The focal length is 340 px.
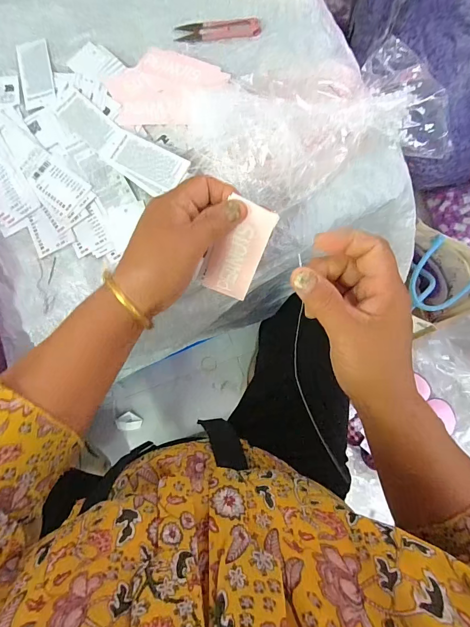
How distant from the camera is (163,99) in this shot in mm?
386

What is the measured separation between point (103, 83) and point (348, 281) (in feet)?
1.224

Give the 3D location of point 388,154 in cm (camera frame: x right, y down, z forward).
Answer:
(17.2, -17.9, 38.3)

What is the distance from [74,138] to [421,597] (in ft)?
1.627

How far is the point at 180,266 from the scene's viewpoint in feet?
0.887

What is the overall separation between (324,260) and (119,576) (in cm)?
24.2

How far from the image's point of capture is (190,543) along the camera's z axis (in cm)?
22.0

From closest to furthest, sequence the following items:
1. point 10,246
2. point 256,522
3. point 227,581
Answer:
point 227,581 < point 256,522 < point 10,246

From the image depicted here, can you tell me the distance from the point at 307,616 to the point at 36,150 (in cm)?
48.2

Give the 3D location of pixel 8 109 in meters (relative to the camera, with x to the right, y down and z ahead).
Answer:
(-0.267, -0.241, 0.403)

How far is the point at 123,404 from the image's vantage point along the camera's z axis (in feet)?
2.783

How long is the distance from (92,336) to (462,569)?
0.919 ft

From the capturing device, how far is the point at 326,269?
264mm

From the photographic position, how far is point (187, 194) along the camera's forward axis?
10.66 inches

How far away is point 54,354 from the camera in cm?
25.6

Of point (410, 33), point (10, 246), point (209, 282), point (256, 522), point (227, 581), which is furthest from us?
point (410, 33)

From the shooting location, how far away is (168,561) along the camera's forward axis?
20.1 centimetres

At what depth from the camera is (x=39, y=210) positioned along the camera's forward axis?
0.380 m

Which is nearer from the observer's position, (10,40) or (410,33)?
(10,40)

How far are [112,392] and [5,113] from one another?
0.625m

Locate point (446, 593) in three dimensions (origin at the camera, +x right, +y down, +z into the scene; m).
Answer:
(0.113, 0.150, 0.182)

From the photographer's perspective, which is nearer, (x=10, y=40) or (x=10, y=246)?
(x=10, y=246)

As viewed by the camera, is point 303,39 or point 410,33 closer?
point 303,39
